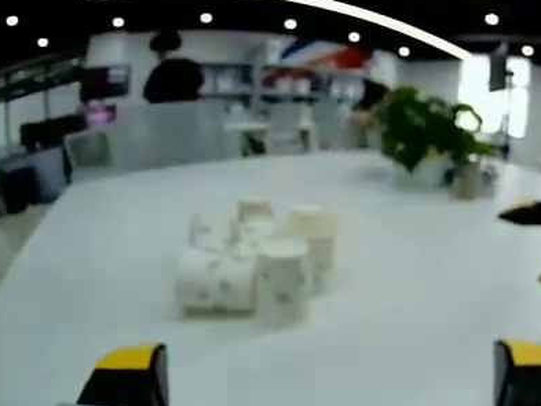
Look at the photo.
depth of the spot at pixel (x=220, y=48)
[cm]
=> 461
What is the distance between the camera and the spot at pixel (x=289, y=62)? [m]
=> 5.11
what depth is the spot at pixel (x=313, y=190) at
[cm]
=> 77
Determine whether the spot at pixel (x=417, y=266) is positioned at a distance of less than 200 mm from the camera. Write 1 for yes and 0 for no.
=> 0
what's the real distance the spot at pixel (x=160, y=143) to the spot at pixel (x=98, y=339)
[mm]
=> 964
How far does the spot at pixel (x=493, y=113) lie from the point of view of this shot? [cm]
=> 402
